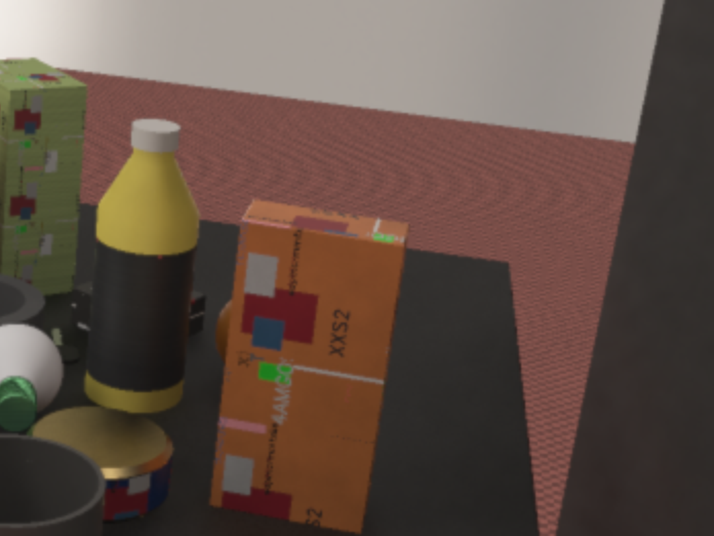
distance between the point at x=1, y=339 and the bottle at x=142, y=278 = 9.6 cm
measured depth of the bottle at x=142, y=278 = 94.4 cm
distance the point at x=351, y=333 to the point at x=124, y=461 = 14.6 cm
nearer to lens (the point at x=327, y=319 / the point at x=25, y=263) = the point at x=327, y=319
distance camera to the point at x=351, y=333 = 83.0 cm
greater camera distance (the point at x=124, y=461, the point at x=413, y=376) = the point at x=413, y=376
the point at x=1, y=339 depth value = 92.0 cm
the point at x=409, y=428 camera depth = 101.1 cm
